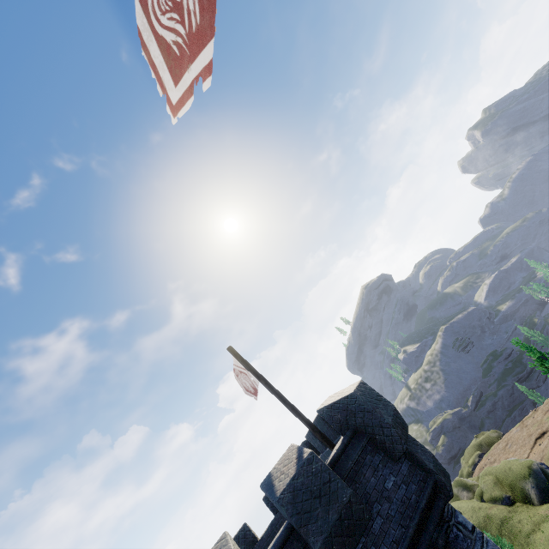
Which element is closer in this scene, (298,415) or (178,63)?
(178,63)

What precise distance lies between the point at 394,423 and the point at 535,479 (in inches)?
1559

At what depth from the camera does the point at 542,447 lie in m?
42.3

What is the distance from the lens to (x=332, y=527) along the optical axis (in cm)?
589

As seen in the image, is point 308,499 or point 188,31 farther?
point 308,499

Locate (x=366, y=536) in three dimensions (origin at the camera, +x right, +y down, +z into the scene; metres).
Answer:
(2.08, 5.90, 6.18)

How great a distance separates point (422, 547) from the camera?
6145 millimetres

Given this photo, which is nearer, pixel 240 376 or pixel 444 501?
pixel 444 501

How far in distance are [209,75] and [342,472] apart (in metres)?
8.44

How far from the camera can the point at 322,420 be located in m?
9.86

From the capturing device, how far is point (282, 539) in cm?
611

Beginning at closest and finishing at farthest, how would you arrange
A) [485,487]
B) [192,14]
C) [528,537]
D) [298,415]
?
[192,14] → [298,415] → [528,537] → [485,487]

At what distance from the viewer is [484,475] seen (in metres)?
38.0

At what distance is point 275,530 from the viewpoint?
13492mm

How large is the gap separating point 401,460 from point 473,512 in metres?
44.5

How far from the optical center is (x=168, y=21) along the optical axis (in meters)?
2.85

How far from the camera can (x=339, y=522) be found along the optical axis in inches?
235

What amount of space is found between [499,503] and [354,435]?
42965mm

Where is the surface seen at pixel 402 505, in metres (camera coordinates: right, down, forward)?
(3.06, 5.52, 6.55)

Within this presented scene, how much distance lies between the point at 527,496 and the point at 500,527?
472 centimetres

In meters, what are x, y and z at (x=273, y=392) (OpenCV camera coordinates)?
(-0.04, 3.97, 9.25)

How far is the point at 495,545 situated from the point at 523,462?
39.5 meters

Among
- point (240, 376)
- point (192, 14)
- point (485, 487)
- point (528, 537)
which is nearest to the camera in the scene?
point (192, 14)
